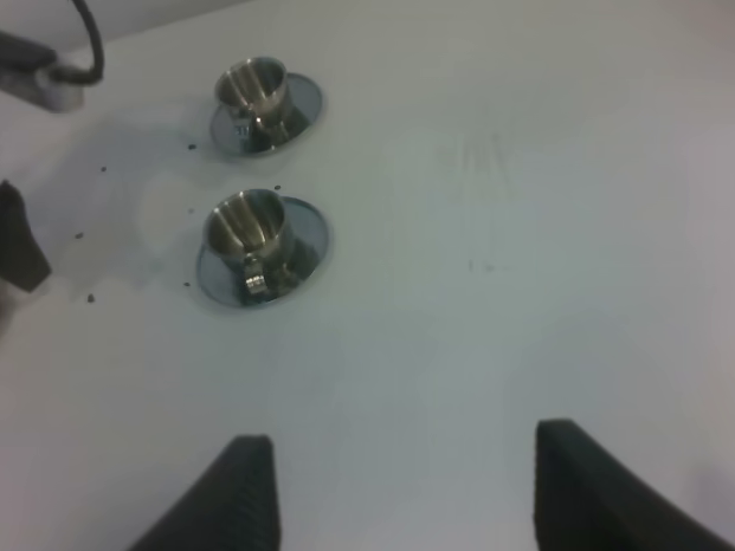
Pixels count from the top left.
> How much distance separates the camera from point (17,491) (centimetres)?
The camera is 43.0 centimetres from point (17,491).
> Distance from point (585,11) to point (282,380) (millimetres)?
Approximately 394 millimetres.
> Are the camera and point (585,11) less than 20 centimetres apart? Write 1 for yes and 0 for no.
0
